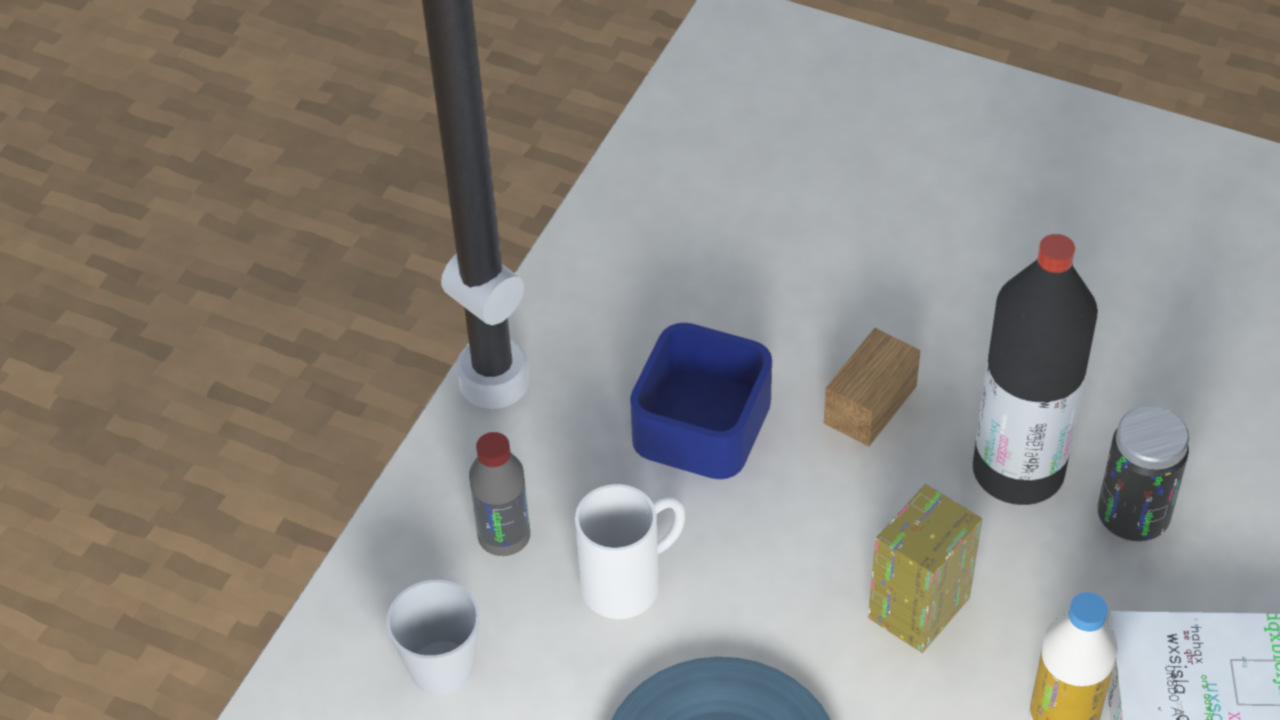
| farther of the block near (871, 386) and pixel (484, 47) | pixel (484, 47) |
| estimated 3D distance, pixel (621, 531) to pixel (450, 279) | 0.28m |
| estimated depth of the bottle near (1034, 377) | 1.96m |
| the jar near (1143, 473) z distance from camera | 2.00m |
| pixel (614, 580) camera range | 1.99m |
| pixel (450, 279) distance to camera | 2.09m |
| estimated depth of pixel (330, 534) | 2.95m |
